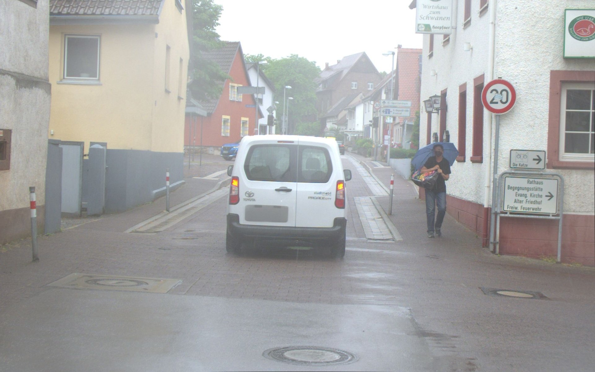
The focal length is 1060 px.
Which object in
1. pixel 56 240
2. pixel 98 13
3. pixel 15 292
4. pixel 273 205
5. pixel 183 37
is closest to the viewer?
pixel 15 292

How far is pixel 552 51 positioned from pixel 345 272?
7.25m

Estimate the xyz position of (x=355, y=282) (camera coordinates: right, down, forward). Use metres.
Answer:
(0.76, 1.26, 13.37)

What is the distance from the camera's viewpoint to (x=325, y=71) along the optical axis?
15080 mm

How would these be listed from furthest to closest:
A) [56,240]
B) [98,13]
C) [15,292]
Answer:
[98,13] → [56,240] → [15,292]

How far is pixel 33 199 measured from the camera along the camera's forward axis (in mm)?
15952

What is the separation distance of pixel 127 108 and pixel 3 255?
482 inches

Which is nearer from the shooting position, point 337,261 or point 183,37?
point 337,261

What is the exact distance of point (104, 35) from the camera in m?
26.0

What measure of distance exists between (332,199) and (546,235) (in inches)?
303

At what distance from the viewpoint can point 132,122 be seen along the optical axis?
26022 millimetres

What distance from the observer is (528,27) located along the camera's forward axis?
7.60 metres

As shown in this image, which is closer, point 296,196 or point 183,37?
point 296,196

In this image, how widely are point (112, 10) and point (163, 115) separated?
2.80 metres

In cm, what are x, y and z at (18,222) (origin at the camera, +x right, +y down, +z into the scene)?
(-401, 58, 1536)

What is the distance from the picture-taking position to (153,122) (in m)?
26.0

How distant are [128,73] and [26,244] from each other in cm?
1106

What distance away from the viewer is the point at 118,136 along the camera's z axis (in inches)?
1024

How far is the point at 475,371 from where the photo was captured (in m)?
7.39

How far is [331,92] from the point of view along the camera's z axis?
49.5 feet

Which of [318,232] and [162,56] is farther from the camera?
[162,56]

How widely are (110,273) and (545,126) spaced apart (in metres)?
6.99

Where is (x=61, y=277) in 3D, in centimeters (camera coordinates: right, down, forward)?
(-273, 111, 1236)
